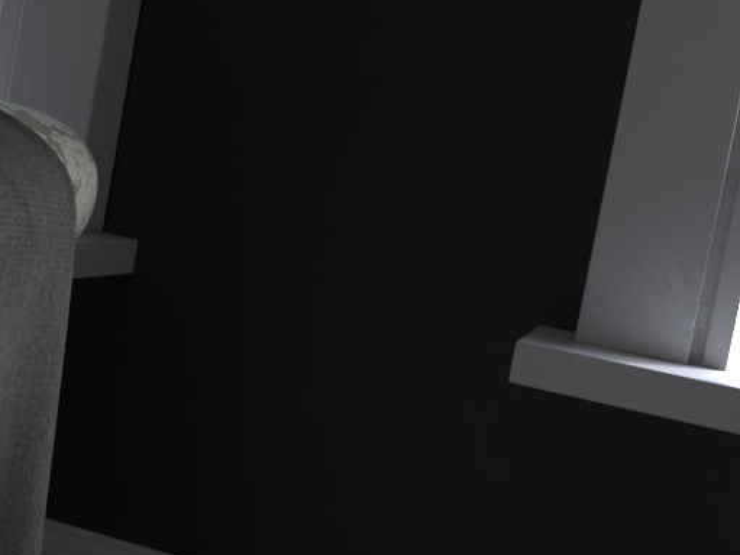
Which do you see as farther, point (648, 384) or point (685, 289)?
point (685, 289)

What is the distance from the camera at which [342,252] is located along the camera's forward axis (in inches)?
93.3

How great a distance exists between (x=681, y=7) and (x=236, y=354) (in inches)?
39.7

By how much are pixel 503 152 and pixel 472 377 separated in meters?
0.40

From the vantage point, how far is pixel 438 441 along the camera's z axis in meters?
2.34

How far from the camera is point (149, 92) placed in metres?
2.45

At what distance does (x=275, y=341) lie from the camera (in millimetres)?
2411

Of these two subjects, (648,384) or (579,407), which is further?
(579,407)

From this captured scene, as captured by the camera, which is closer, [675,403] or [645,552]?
[675,403]

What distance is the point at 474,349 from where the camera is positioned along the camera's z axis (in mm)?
2319

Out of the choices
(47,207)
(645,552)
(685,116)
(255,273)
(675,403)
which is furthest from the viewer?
(255,273)

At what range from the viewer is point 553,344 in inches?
80.4

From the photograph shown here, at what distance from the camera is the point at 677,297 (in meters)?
2.10

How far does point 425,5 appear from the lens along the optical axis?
7.59 ft

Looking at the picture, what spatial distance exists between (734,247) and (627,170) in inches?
8.2

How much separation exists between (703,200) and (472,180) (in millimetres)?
416

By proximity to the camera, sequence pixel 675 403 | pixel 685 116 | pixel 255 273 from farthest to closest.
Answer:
1. pixel 255 273
2. pixel 685 116
3. pixel 675 403

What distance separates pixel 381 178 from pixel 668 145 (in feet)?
1.72

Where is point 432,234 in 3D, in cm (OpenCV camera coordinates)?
(11, -8, 233)

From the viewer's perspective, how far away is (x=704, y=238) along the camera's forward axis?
6.83 ft

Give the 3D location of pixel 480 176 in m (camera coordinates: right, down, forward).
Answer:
(0.19, -0.18, 2.30)

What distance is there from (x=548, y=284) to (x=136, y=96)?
862mm

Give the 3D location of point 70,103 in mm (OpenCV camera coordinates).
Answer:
(-555, -322, 2340)
